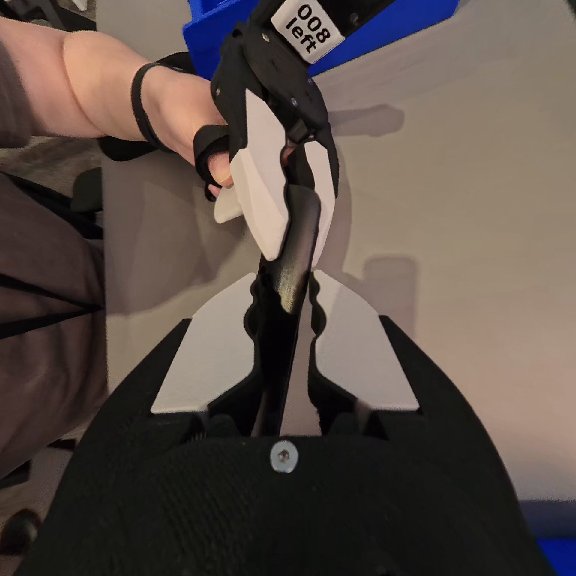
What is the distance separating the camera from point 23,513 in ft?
3.601

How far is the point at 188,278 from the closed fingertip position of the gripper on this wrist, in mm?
195

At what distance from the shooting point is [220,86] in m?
0.123

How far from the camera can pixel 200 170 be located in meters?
0.151

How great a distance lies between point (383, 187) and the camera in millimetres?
255

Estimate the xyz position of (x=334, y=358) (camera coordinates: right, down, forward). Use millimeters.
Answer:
(15, 23, 77)

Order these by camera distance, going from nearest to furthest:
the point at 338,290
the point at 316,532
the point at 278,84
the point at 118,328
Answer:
the point at 316,532 → the point at 338,290 → the point at 278,84 → the point at 118,328

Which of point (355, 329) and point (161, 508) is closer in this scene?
point (161, 508)

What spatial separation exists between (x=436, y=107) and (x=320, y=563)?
0.351m

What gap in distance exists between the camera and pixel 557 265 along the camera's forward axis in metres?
0.208

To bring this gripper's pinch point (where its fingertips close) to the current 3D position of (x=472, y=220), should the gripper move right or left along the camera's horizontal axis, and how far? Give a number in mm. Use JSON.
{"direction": "right", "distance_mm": 177}

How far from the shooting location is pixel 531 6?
0.801 ft

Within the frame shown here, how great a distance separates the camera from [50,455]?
43.4 cm

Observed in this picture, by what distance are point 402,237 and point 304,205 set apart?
0.156m

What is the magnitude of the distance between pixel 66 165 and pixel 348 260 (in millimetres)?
2052

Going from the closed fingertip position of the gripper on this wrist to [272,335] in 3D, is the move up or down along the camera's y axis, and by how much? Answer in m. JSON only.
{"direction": "down", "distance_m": 0.032}

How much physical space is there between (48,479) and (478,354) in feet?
2.265

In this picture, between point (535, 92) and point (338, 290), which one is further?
point (535, 92)

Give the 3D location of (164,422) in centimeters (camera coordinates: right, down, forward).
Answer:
(-3.1, 3.4, 6.1)

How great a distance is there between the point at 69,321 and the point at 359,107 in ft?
1.385

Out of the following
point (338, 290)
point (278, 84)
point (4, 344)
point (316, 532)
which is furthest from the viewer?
point (4, 344)

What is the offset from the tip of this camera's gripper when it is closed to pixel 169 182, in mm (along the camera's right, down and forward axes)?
(-159, -136, 183)

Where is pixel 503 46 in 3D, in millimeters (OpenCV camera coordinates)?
(219, -245, 245)

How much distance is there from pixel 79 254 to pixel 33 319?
0.100 metres

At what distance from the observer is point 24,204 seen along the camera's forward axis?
10.60 inches

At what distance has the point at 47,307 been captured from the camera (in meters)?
0.269

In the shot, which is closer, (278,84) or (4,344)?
(278,84)
